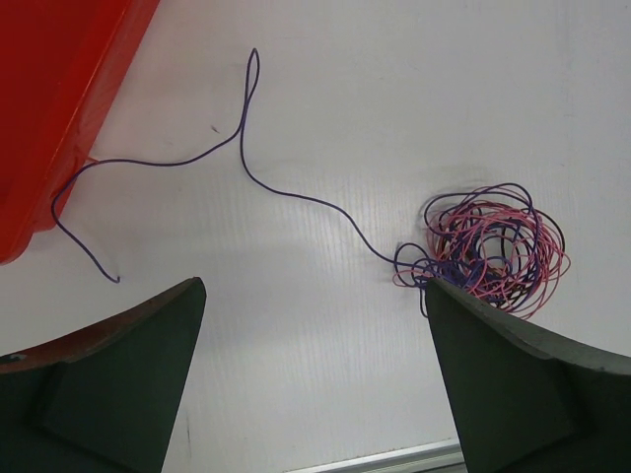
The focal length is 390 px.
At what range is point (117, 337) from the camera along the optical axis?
0.291ft

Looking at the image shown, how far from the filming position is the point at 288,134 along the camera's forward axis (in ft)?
0.953

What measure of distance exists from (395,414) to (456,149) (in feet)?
0.730

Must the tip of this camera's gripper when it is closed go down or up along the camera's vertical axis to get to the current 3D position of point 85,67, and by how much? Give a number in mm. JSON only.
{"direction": "up", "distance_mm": 107}

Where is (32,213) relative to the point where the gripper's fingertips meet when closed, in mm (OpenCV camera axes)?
(-146, -32, 48)

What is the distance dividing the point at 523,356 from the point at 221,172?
0.245 m

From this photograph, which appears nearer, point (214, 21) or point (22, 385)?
point (22, 385)

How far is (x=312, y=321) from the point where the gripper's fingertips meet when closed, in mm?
157

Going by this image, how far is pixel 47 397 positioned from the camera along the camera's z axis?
0.213ft

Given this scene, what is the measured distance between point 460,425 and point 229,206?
0.218m

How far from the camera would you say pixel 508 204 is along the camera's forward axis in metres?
0.324

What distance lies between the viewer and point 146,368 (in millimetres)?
101

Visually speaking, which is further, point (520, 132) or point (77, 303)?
point (520, 132)

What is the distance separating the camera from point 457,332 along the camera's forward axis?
0.385 feet

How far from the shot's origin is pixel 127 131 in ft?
0.893

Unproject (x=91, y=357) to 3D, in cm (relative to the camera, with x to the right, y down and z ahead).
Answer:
(-4.6, 2.3, 7.7)

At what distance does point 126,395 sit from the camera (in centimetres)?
9.1

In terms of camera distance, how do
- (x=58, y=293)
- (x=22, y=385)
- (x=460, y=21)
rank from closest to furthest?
(x=22, y=385)
(x=58, y=293)
(x=460, y=21)

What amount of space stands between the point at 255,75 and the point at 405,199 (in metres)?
0.148

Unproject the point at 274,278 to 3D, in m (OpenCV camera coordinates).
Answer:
(-0.033, 0.027, 0.294)

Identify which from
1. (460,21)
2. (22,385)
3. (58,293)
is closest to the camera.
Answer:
(22,385)

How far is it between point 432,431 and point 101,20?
0.365 meters

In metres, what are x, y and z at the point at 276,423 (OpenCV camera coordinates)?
(-0.032, 0.141, 0.300)

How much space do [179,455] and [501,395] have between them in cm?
27.8

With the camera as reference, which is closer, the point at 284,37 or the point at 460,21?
the point at 284,37

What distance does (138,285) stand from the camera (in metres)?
0.279

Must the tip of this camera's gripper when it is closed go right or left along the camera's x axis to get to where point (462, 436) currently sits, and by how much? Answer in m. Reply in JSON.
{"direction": "right", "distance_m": 0.045}
